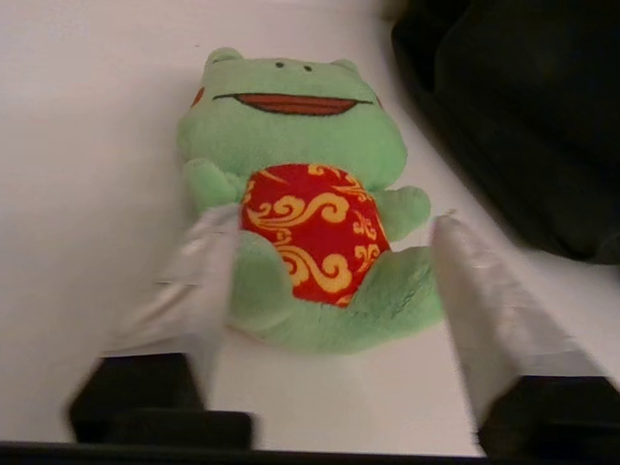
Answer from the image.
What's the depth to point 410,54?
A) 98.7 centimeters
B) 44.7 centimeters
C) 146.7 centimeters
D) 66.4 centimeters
B
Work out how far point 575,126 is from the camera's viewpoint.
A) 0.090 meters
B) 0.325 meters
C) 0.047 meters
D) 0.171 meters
B
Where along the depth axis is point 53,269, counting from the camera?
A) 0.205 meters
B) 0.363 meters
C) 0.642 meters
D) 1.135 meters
A
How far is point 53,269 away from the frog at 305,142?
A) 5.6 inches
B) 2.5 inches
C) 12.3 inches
A
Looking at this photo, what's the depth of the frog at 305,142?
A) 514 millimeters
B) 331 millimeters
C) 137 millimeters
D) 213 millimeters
D
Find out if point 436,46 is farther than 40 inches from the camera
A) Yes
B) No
B
